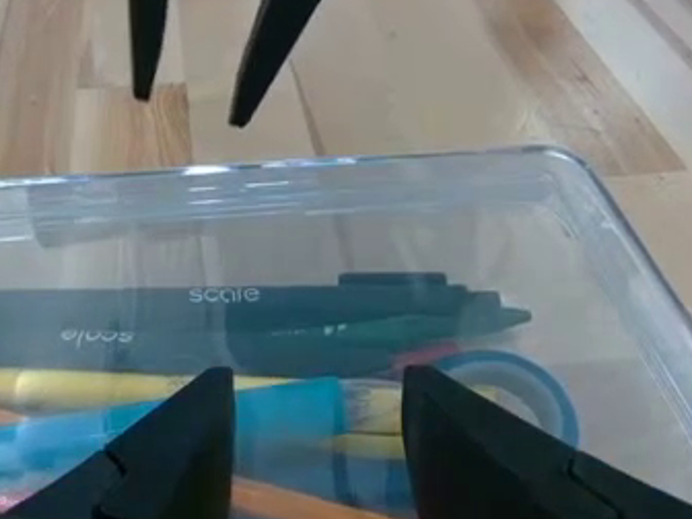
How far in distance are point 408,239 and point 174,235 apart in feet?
0.242

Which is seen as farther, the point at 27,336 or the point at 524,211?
the point at 524,211

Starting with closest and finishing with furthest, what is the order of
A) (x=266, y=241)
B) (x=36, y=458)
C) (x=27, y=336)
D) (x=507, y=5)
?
(x=36, y=458) < (x=27, y=336) < (x=266, y=241) < (x=507, y=5)

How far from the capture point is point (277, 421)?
15.2cm

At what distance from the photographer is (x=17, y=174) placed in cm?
21.6

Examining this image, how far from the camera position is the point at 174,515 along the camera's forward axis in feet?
0.206

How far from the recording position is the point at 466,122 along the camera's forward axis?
258 mm

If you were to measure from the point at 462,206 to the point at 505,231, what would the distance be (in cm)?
1.6

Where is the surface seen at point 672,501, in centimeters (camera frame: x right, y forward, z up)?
(3.1, 6.7, -2.3)

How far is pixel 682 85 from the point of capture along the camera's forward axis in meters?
0.287

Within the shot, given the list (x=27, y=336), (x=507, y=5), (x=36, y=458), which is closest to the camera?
(x=36, y=458)

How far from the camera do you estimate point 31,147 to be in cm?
22.5

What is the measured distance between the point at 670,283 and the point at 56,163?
0.661 feet

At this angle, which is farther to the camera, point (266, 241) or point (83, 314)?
point (266, 241)

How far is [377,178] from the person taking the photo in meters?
0.233

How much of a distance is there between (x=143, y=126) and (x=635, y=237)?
172 millimetres

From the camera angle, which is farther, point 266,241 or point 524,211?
point 524,211

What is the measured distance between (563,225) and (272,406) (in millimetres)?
122

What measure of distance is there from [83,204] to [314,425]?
4.38 inches

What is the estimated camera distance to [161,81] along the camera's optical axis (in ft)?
0.843

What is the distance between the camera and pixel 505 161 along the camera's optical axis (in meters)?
0.245

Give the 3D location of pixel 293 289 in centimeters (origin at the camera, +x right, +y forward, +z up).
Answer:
(-1.6, 19.6, -0.9)

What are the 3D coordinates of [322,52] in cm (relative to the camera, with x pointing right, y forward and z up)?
(-1.1, 28.0, 8.5)
